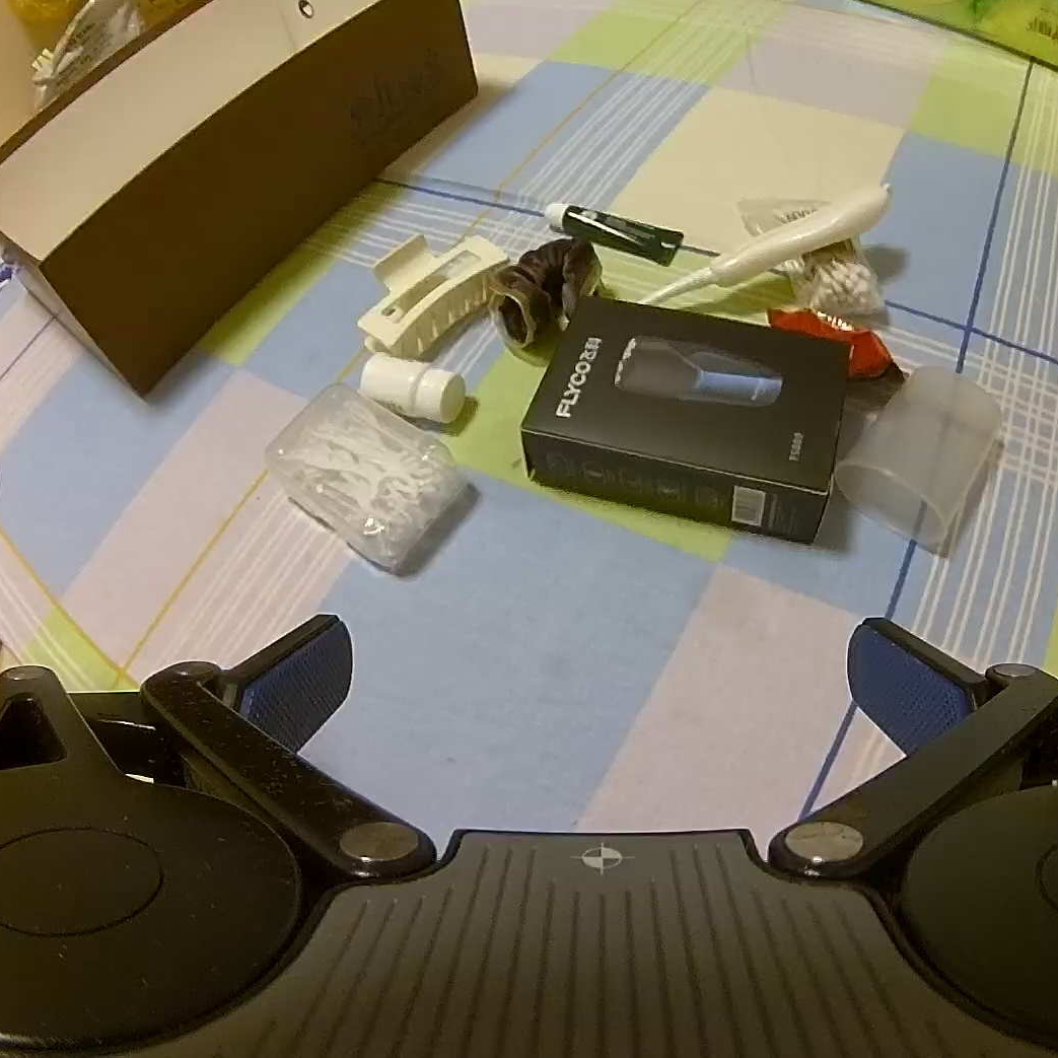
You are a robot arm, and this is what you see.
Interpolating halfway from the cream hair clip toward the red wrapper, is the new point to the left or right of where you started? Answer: right
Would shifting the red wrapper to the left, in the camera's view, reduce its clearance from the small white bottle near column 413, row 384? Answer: yes
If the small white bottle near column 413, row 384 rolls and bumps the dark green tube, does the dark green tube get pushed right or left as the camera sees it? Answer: right
